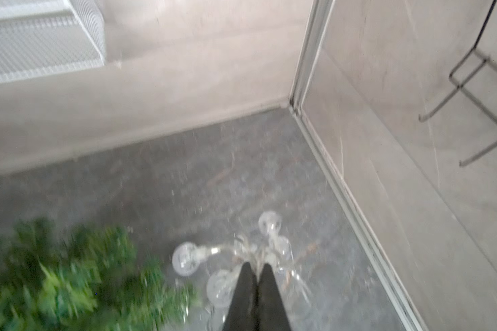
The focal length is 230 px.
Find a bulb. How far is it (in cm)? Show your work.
Pixel: (186, 262)
Edges: (172, 263), (197, 255)
Apparent span = √((197 - 172)² + (263 - 255)²) = 26 px
Actual span ≈ 5.1 cm
Depth = focal length · actual span / apparent span = 230 · 5.1 / 26 = 45.1 cm
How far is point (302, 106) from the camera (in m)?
0.729
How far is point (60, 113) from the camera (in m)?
0.479
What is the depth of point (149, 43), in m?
0.435
